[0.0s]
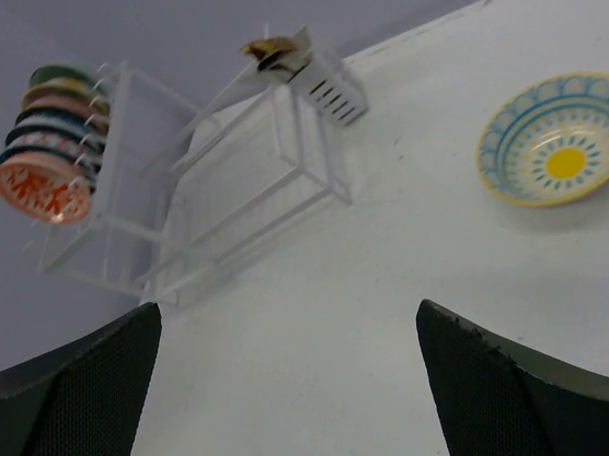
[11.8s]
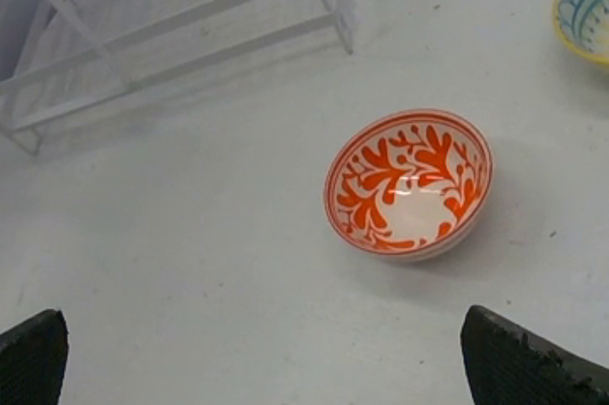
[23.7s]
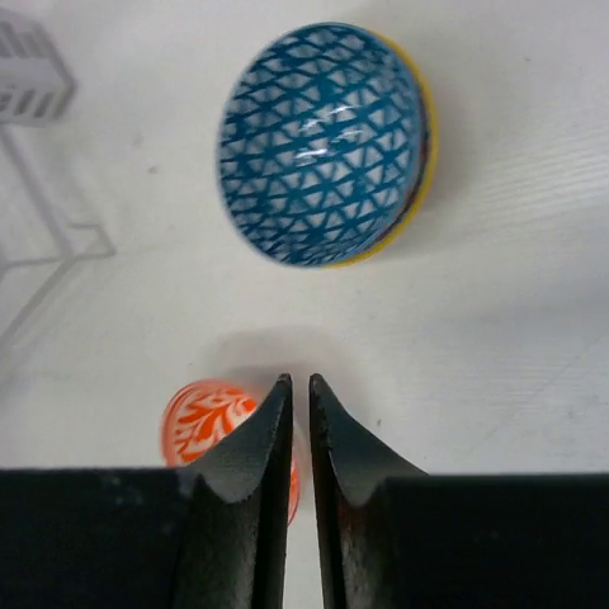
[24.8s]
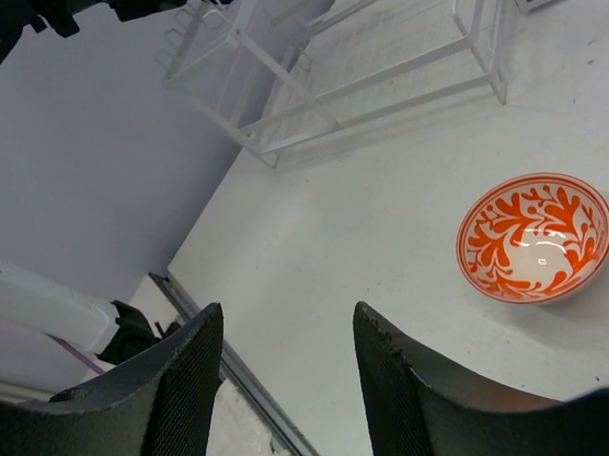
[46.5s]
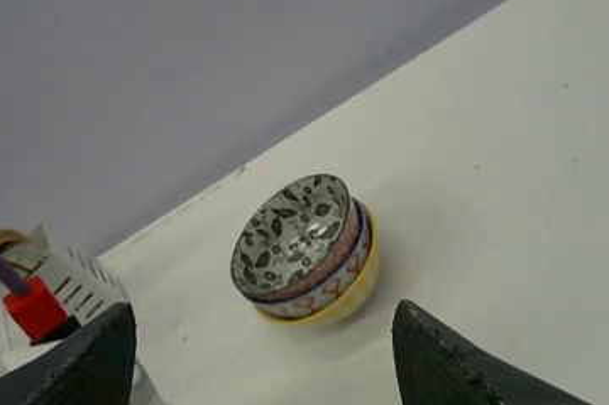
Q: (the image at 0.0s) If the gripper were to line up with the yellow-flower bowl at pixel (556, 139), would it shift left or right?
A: Right.
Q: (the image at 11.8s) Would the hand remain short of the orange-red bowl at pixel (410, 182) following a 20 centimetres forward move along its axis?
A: Yes.
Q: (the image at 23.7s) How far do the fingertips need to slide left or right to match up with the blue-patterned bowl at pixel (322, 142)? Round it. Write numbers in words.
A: One centimetre right.
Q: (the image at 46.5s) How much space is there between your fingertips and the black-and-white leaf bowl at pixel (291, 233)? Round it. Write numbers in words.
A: Forty-two centimetres.
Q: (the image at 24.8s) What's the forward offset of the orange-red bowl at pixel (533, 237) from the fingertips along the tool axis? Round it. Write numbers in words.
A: Sixteen centimetres.
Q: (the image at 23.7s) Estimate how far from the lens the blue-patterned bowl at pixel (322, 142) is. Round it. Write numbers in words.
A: Twenty-seven centimetres.
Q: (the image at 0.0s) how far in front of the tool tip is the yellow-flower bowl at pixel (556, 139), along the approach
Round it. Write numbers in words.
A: Twenty-four centimetres.
